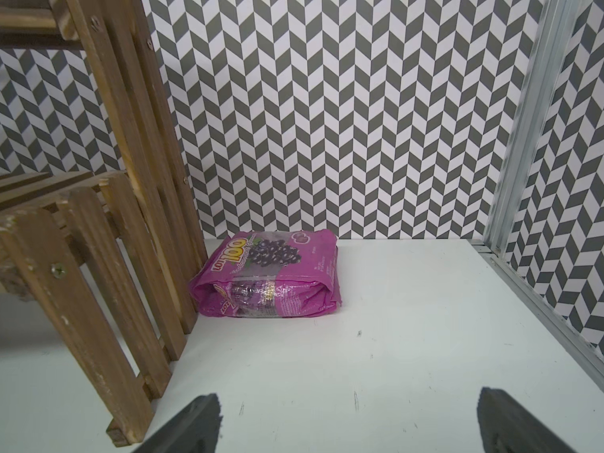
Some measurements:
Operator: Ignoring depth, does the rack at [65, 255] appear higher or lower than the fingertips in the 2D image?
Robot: Higher
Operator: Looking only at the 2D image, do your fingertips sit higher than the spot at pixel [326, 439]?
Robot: Yes
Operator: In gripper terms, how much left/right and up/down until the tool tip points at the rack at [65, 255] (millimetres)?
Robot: 153 millimetres left, 19 millimetres up
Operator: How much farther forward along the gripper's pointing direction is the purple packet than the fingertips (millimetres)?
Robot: Around 194 millimetres
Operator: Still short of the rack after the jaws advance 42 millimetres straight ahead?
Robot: Yes
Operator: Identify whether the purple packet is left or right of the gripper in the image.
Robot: Left
